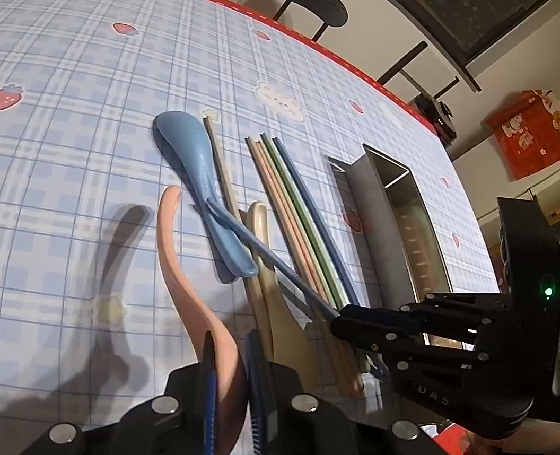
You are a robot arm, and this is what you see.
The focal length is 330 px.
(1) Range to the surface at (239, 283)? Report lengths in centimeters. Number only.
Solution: 21.0
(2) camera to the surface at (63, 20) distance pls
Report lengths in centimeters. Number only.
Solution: 22.7
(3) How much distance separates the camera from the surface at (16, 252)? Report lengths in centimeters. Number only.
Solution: 13.2
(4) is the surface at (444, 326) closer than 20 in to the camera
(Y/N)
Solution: Y
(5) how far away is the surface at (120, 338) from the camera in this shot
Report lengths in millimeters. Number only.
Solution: 149
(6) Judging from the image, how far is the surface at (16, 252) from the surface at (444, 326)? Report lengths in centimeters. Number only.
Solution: 27.3
